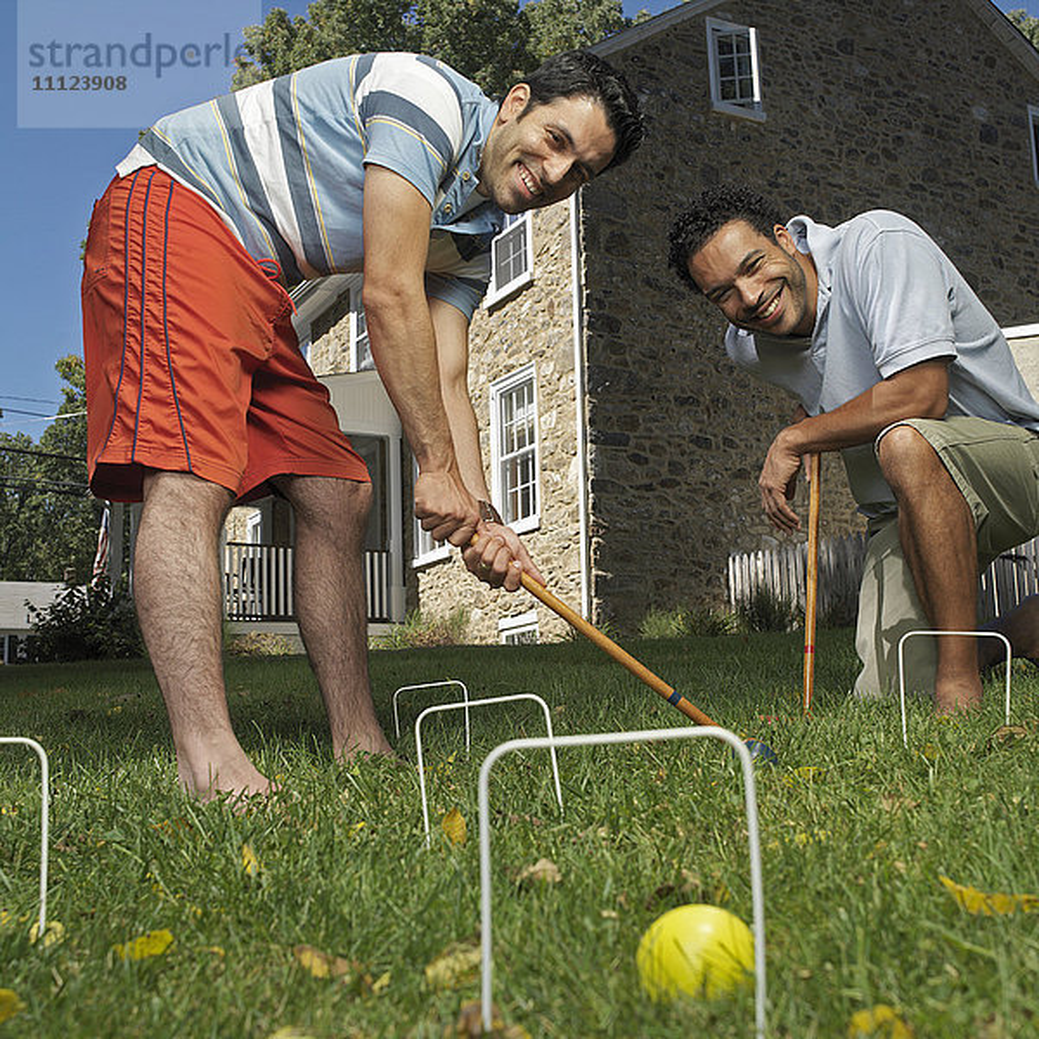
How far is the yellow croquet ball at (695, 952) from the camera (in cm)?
119.3
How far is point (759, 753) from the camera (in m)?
2.373
